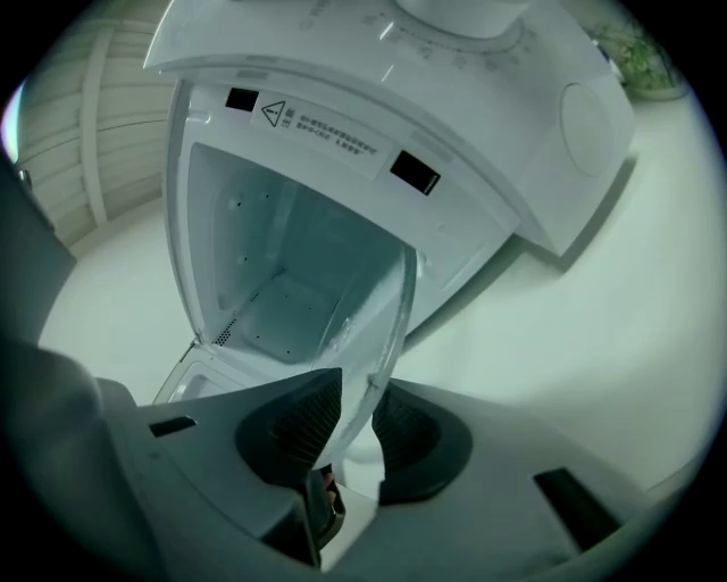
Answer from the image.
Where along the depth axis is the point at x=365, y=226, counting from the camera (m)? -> 0.338 m
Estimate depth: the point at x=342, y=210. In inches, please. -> 12.8 in
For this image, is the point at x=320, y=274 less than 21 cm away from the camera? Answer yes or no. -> No
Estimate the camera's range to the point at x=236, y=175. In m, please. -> 0.131 m
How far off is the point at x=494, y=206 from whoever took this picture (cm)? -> 6.3 cm
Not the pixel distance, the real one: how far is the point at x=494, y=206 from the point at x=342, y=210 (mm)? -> 303 mm
